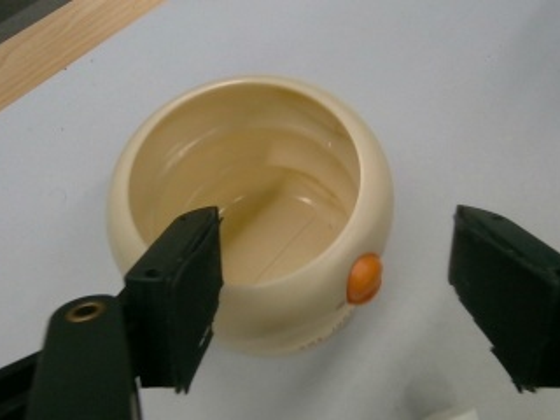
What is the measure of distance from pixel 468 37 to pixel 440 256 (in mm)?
184

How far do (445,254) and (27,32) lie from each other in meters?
0.39

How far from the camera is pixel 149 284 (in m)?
0.07

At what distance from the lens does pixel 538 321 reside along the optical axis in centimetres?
6.8

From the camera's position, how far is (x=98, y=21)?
34.9 centimetres

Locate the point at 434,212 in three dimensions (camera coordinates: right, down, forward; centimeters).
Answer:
(9.3, 0.2, 22.4)

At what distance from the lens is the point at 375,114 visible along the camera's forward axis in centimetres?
25.9

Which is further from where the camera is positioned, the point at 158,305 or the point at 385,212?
the point at 385,212

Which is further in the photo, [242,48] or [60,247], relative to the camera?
[242,48]

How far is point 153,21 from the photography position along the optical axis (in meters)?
0.31

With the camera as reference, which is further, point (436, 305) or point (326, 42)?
point (326, 42)

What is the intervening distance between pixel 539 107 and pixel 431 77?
7.6cm

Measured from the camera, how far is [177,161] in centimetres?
15.3

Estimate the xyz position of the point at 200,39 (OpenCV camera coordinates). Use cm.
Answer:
(-6.2, -13.5, 30.1)

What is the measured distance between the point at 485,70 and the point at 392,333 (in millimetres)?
204

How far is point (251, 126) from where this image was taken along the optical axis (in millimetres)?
160

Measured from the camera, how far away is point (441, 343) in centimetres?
19.2

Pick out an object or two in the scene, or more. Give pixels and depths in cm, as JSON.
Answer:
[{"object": "orange button", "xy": [364, 279], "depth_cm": 11.7}]
